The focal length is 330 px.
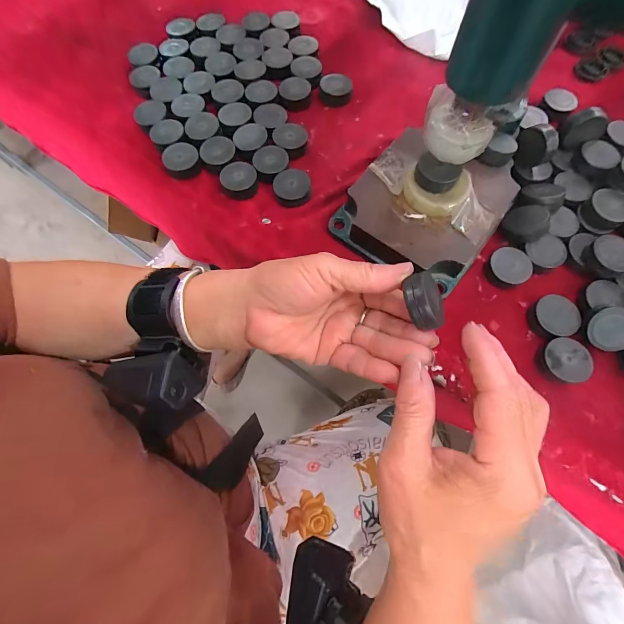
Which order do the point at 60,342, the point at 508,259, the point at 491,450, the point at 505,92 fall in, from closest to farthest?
the point at 491,450
the point at 505,92
the point at 60,342
the point at 508,259

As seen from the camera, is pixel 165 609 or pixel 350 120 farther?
pixel 350 120

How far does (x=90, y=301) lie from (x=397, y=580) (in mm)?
252

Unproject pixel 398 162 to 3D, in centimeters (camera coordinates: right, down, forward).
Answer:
(7.4, -12.9, 28.3)

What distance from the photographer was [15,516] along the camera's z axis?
0.481ft

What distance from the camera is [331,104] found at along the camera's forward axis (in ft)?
1.14

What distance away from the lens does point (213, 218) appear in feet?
0.96

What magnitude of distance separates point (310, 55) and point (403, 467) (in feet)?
1.35

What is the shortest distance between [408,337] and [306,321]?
6.6 cm

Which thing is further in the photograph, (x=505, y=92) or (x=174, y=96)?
(x=174, y=96)

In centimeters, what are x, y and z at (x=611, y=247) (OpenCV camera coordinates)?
(23.7, -5.1, 26.1)

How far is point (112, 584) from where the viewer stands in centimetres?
15.1

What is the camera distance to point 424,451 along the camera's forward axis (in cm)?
16.3

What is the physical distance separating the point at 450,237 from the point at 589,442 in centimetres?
17.5

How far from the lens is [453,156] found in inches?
8.45

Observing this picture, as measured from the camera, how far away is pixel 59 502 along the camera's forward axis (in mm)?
160

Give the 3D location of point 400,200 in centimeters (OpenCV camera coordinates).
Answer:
(7.2, -9.0, 26.8)

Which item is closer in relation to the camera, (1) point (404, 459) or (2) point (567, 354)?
(1) point (404, 459)

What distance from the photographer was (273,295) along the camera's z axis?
0.20 metres

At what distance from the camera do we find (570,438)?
0.23 m

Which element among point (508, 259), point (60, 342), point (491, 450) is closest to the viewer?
point (491, 450)

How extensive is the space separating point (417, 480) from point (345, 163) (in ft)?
0.92

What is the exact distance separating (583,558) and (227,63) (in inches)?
26.48
